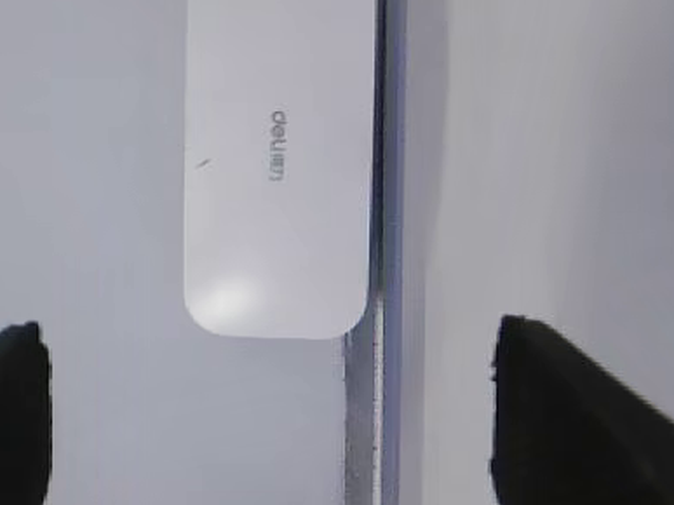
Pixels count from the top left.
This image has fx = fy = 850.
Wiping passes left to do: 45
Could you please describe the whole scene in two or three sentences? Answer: A smooth white object with rounded corners and a small grey logo lies on a pale surface, running out of view at the top. A strip with dark, grey and bluish bands runs up and down beside it. Two dark gripper fingers show at the lower left and lower right.
depth of the spot @ (x=279, y=140)
Answer in a sentence. Answer: The spot @ (x=279, y=140) sits 27.7 centimeters from the camera.
Estimate how far the spot at (x=9, y=171) lies from the spot at (x=577, y=260) in the physical scene. Answer in a sentence. Answer: In the real scene, the spot at (x=577, y=260) and the spot at (x=9, y=171) are separated by 21.2 centimeters, point to point.
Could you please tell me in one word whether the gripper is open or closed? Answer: Open
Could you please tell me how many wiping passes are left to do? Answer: There are 45 wiping passes left to do.
Can you measure the spot at (x=626, y=26) to the spot @ (x=279, y=140)? Answer in a sentence. Answer: The spot at (x=626, y=26) and the spot @ (x=279, y=140) are 13.7 centimeters apart.
What is the direct line distance between the spot at (x=429, y=28) and the spot at (x=420, y=298)? Answer in a sentence. Answer: The actual distance between the spot at (x=429, y=28) and the spot at (x=420, y=298) is close to 10.0 centimeters.
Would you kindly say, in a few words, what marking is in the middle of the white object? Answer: A grey "deli" logo, turned sideways
